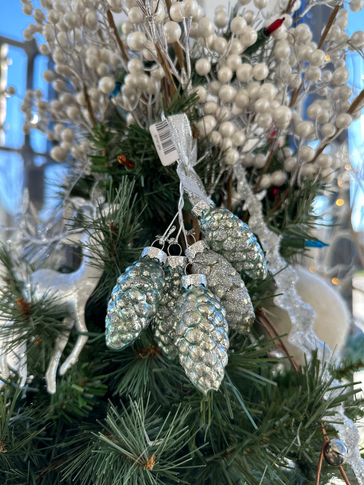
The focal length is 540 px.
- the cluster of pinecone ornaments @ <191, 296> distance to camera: 29 centimeters
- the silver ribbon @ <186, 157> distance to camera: 35 centimeters
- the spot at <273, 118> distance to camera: 39 centimeters
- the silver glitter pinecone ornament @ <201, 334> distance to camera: 27 centimeters
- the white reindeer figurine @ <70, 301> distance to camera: 37 centimeters
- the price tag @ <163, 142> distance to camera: 35 centimeters
